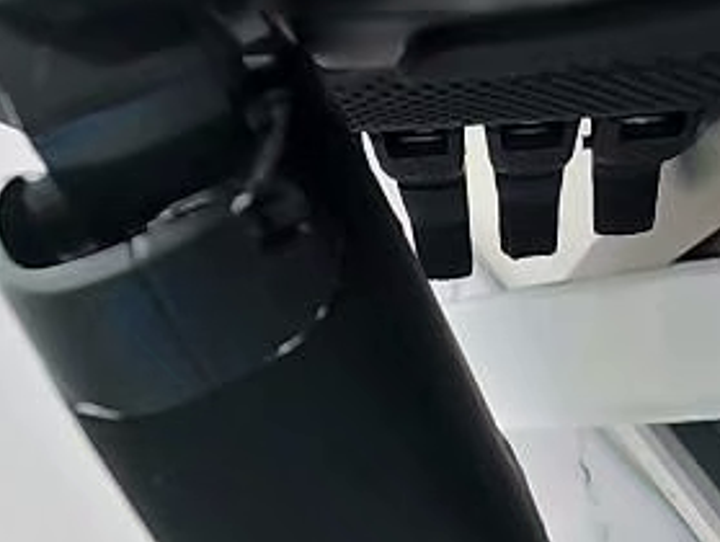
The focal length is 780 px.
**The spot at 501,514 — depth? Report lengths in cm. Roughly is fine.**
Approximately 7 centimeters.

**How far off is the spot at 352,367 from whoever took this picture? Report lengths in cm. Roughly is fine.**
Approximately 6 centimeters.

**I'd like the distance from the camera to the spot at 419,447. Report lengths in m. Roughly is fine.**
Approximately 0.07 meters.

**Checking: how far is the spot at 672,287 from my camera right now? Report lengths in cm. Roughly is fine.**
Approximately 15 centimeters.

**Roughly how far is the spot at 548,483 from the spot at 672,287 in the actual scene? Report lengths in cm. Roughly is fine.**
Approximately 37 centimeters.

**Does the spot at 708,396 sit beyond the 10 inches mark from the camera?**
No.

